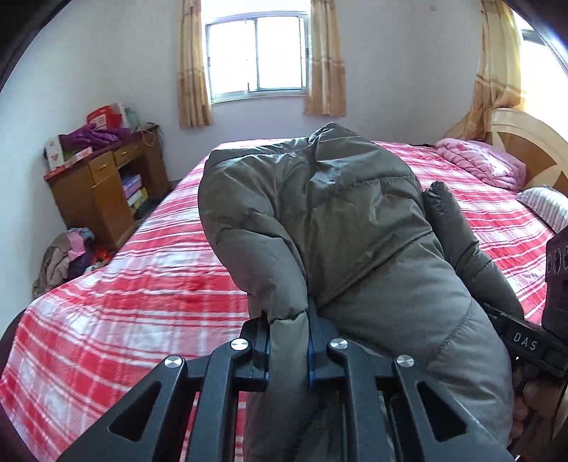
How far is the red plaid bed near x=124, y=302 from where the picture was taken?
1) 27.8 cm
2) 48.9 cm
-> 1
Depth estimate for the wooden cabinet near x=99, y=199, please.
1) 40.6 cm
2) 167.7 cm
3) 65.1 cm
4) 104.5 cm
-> 4
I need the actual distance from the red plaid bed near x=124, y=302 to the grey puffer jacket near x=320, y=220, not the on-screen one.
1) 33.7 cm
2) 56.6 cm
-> 1
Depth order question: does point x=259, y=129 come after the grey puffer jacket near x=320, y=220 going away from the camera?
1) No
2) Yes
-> 2
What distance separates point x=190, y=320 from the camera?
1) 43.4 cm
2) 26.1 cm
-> 2
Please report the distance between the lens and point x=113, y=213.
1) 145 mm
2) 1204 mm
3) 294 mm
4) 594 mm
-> 2
